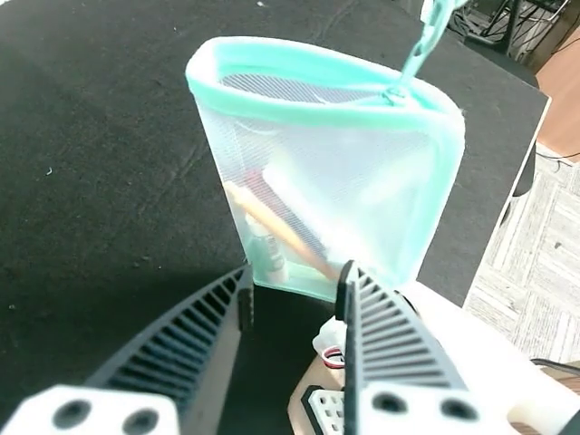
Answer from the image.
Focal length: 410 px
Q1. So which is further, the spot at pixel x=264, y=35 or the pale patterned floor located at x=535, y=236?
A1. the pale patterned floor located at x=535, y=236

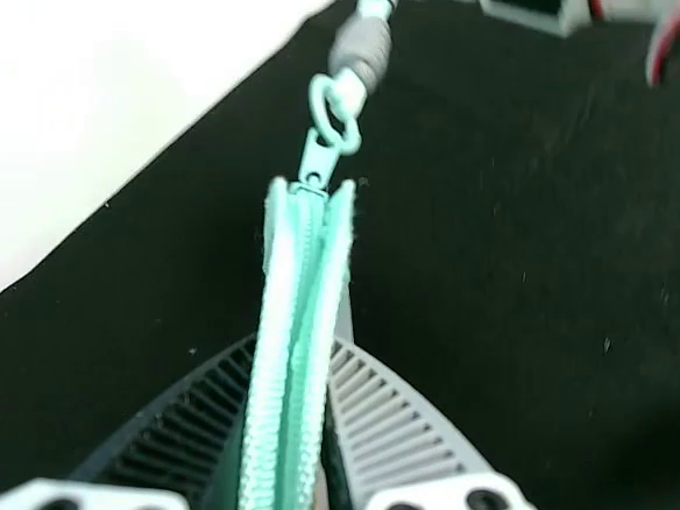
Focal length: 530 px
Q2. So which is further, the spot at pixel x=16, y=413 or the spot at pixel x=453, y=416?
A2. the spot at pixel x=16, y=413

